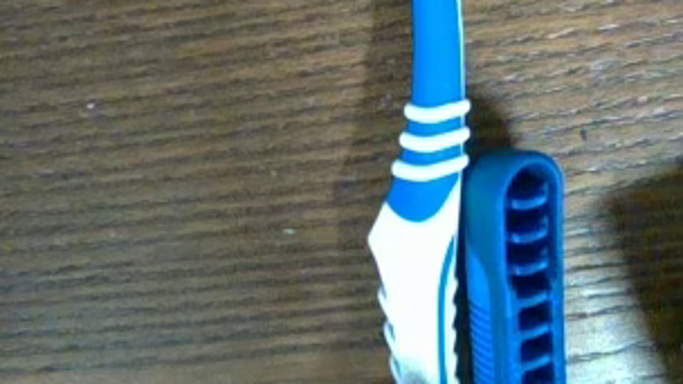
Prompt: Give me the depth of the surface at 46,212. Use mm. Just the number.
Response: 106

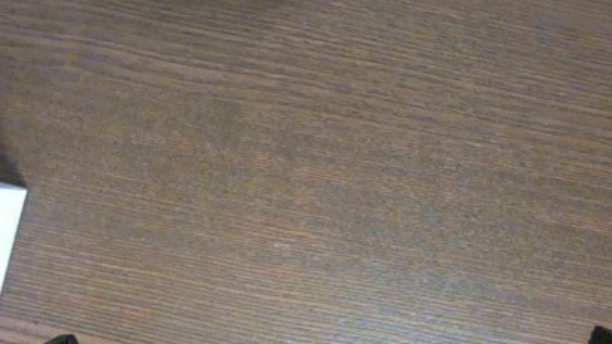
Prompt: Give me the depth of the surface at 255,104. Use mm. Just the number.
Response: 267

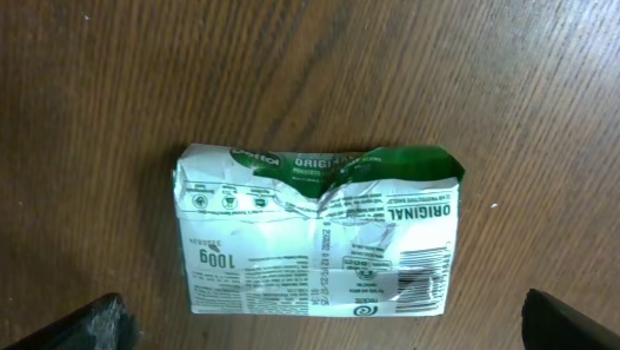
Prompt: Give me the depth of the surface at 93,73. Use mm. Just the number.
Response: 129

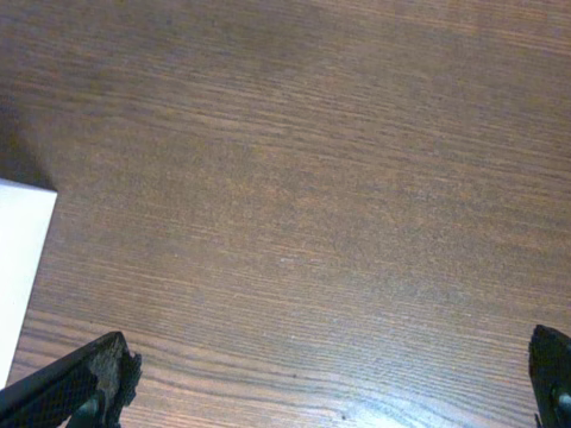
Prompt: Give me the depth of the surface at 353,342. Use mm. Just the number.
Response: 256

